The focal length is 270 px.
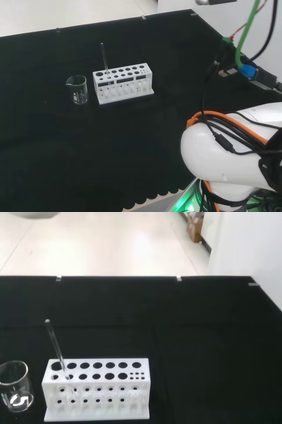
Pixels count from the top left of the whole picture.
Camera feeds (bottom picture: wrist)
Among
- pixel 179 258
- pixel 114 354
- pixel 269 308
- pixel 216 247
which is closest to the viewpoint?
pixel 114 354

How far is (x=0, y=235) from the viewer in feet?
10.859

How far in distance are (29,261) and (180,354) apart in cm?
249.1

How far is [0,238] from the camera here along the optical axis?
324.8 centimetres

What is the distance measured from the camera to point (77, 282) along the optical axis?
1086mm

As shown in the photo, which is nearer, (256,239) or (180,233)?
(256,239)

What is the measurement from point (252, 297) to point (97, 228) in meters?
3.101

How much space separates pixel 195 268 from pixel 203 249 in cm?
57.1

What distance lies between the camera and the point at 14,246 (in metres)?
3.083

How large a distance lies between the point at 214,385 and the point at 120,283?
0.581 meters

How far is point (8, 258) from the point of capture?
111.86 inches

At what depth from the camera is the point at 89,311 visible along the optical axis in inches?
36.49

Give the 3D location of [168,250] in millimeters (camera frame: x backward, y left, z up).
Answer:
(-3302, -319, 834)

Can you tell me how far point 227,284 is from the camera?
1145 millimetres

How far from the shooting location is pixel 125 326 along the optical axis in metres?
0.870

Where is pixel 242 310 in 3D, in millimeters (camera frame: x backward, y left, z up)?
(-987, -366, 28)

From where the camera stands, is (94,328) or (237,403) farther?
(94,328)
